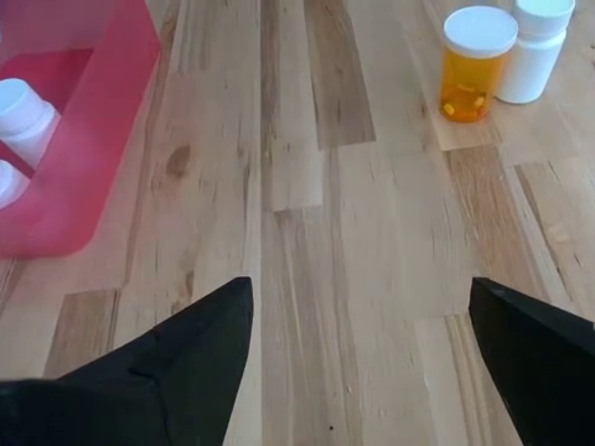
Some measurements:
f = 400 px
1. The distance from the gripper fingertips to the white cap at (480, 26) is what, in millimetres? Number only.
221
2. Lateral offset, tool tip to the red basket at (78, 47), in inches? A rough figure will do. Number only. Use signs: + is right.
-10
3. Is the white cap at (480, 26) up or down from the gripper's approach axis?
up
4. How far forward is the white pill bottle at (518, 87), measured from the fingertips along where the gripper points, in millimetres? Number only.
212
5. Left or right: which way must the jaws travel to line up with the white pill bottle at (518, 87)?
right
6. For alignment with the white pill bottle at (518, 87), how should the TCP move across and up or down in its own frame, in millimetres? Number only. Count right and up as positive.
[128, 47]
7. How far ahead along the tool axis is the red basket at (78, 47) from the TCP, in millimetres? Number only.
339
